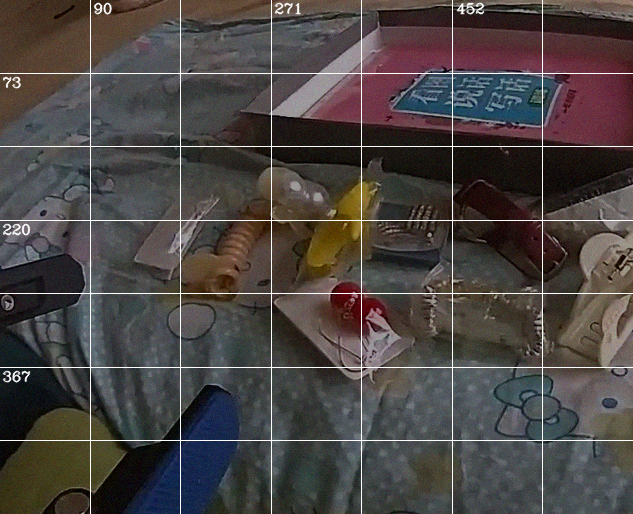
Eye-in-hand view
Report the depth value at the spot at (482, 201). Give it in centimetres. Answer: 25.4 cm
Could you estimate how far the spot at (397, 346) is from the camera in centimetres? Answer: 24.6 cm
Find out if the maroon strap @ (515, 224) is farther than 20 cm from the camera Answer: Yes
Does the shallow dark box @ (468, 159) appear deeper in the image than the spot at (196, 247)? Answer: No
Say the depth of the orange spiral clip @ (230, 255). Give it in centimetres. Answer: 31.4 cm
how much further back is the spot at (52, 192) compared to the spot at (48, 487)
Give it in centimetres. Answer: 25.7 cm
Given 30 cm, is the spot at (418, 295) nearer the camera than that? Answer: Yes
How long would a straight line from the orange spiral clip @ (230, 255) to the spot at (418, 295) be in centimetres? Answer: 12.2 cm
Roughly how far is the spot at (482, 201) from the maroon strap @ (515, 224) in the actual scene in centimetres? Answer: 2.5 cm
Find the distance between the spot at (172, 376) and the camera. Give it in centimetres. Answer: 28.7 cm
